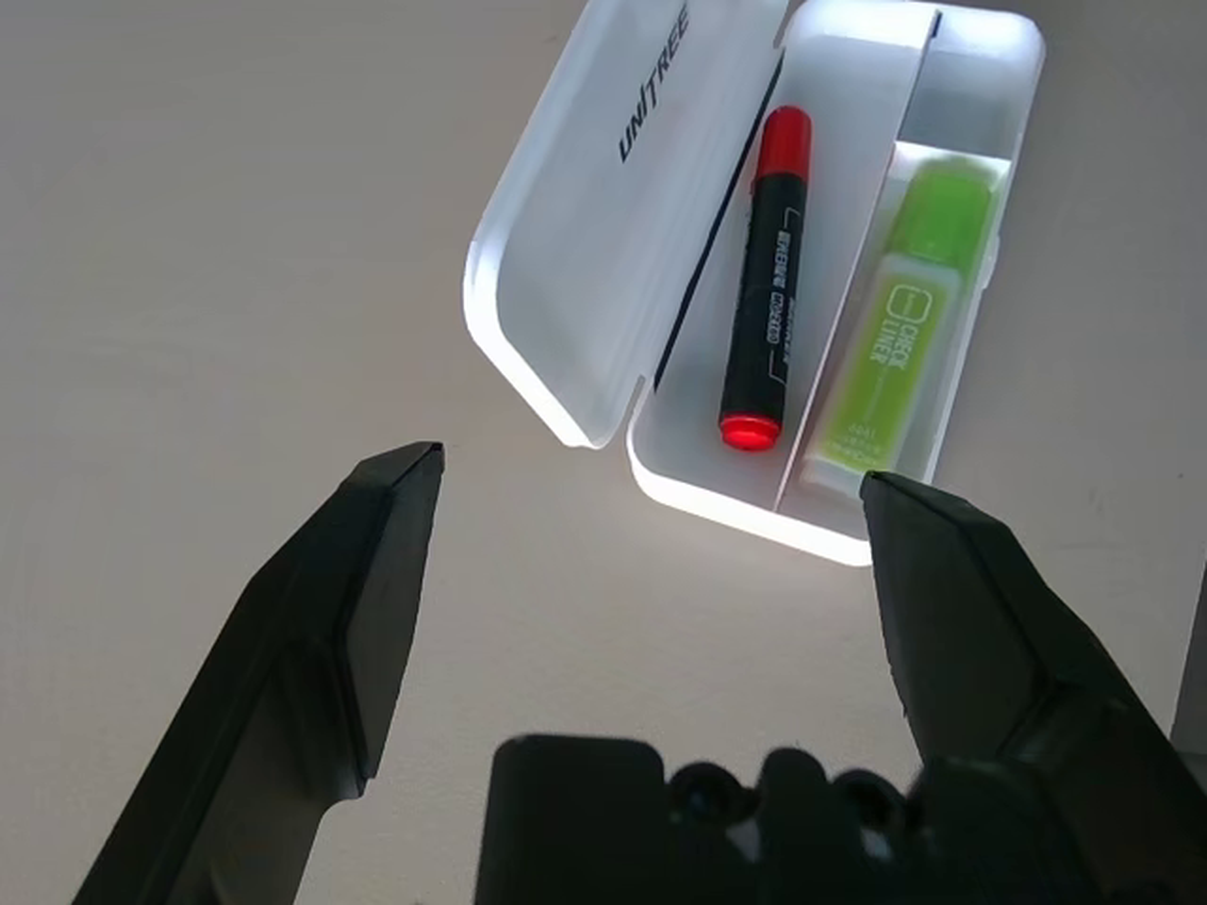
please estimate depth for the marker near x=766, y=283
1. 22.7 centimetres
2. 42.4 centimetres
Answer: 1. 22.7 centimetres
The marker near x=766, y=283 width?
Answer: 1.7 centimetres.
